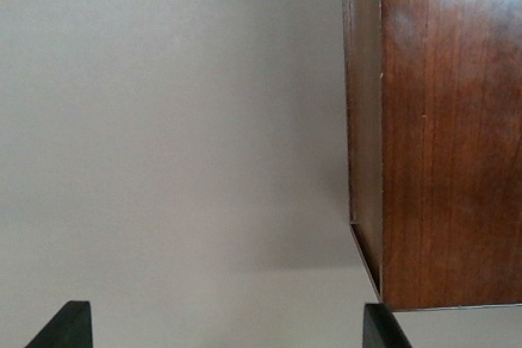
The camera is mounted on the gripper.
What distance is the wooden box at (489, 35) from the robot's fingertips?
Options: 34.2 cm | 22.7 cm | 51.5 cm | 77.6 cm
34.2 cm
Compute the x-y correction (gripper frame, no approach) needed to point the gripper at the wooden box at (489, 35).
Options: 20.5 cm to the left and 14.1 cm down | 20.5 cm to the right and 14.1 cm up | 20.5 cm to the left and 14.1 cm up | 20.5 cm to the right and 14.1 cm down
20.5 cm to the right and 14.1 cm up
